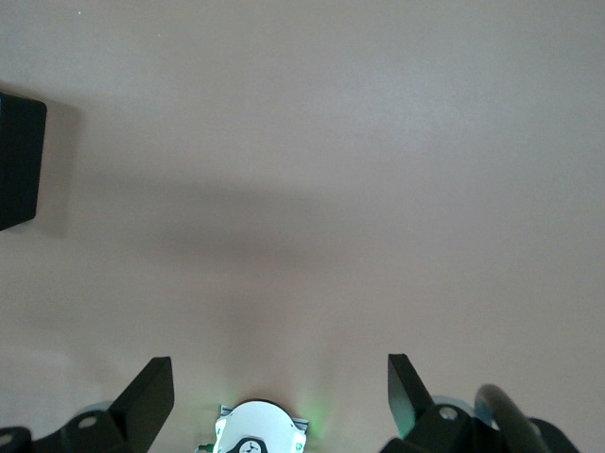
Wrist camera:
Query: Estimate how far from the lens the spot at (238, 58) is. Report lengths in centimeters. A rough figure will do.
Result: 59
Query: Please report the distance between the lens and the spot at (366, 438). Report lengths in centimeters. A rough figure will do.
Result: 74
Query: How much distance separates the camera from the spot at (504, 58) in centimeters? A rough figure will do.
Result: 56
